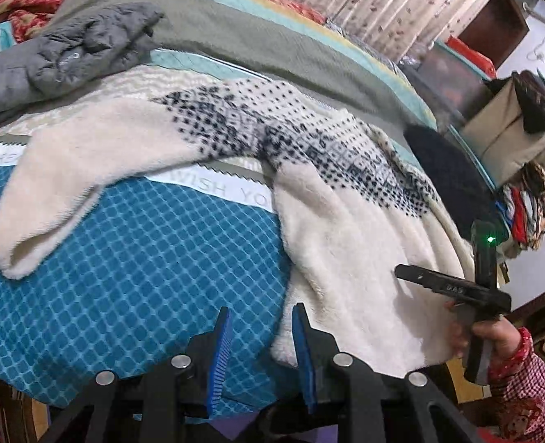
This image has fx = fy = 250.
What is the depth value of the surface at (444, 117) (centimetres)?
95.5 cm, roughly.
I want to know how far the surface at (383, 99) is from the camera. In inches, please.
Roughly 28.1 in from the viewpoint.
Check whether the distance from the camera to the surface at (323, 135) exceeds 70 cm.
no
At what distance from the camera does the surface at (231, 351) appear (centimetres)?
The camera is 17.8 cm from the surface at (231, 351).
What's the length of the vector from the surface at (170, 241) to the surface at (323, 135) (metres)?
That's roughly 0.340 m.
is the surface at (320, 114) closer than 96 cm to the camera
yes
